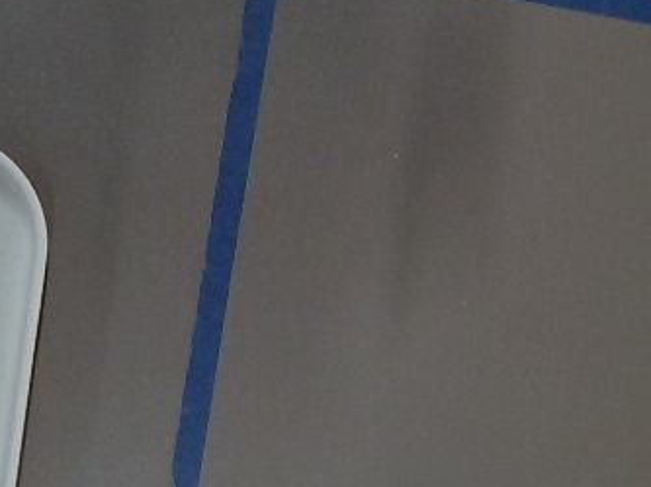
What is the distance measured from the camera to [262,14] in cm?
30.3

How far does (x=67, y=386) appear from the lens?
291 mm

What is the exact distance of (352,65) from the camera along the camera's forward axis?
1.015 ft

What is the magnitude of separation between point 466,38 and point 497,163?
43 mm

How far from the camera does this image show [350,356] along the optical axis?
311mm

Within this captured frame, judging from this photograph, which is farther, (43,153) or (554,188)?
(554,188)

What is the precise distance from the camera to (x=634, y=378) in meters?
0.330

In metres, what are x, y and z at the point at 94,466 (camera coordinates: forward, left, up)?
(0.293, 0.078, -0.075)

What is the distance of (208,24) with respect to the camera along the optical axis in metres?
0.300

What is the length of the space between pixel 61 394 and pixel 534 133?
183 mm

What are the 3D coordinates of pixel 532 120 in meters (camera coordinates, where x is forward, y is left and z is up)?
(0.322, -0.069, 0.041)

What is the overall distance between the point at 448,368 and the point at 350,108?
0.311ft

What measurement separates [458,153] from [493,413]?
9.1cm

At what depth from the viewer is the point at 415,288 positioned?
31.5 cm

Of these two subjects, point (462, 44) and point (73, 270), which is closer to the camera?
point (73, 270)

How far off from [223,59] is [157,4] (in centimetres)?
2.8

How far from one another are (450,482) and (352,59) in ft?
0.488

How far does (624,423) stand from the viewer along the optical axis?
1.084 ft

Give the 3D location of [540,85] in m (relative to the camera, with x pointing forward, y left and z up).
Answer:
(0.322, -0.071, 0.053)

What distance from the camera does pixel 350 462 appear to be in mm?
311

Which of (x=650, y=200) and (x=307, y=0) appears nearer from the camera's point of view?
(x=307, y=0)
